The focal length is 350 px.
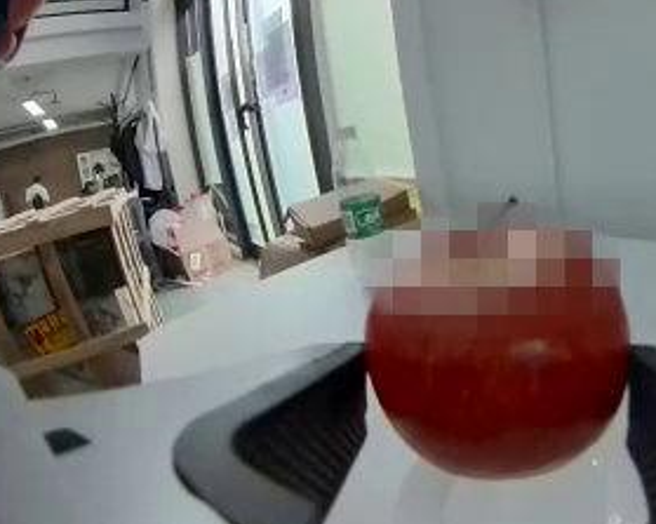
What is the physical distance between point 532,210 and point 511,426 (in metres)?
0.659

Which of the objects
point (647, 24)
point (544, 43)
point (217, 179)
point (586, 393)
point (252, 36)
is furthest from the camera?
point (217, 179)

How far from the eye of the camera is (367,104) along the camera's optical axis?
1380mm

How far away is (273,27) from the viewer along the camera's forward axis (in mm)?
1773

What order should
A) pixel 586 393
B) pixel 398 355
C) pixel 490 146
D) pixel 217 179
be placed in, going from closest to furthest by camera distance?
pixel 586 393, pixel 398 355, pixel 490 146, pixel 217 179

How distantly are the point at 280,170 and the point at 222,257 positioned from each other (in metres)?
1.242

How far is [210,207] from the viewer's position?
316.1 cm

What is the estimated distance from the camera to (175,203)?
3.610m

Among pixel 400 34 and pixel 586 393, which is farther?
pixel 400 34

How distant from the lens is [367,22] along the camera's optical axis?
3.972 ft

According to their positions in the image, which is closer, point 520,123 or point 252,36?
point 520,123

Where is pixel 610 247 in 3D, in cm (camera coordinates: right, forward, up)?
(38.5, 39.7, -0.1)

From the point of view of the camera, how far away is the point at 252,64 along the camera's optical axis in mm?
2108

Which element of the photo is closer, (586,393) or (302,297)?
(586,393)

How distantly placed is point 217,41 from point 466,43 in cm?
252.5

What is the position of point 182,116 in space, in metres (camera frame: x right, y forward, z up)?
(-1.477, 3.462, 1.284)

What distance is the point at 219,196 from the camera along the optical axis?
136.01 inches

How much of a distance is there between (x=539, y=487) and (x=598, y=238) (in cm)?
39.8

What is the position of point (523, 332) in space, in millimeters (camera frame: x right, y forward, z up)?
(36, 64, -16)

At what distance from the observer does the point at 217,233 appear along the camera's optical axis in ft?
10.462

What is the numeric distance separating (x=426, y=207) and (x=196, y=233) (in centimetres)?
259.4

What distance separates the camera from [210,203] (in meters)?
3.161

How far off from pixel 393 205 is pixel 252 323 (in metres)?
0.427
